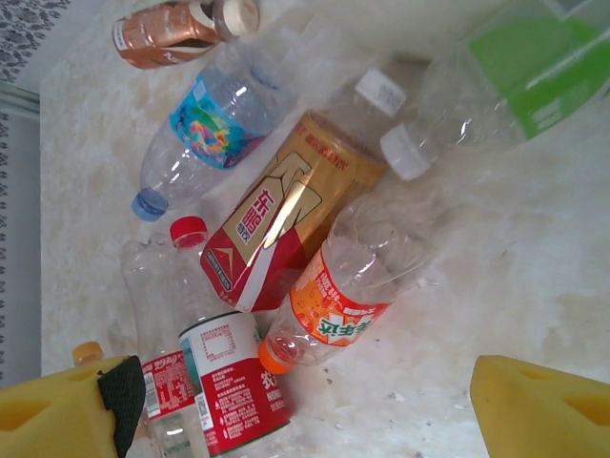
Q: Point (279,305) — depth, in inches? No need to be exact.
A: Around 11 in
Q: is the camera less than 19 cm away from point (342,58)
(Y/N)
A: N
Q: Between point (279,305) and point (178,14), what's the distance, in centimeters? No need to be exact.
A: Around 29 cm
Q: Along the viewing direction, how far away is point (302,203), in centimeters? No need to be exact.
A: Around 23 cm
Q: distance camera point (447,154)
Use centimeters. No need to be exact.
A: Around 24 cm
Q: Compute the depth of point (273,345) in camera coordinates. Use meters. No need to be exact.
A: Around 0.26 m
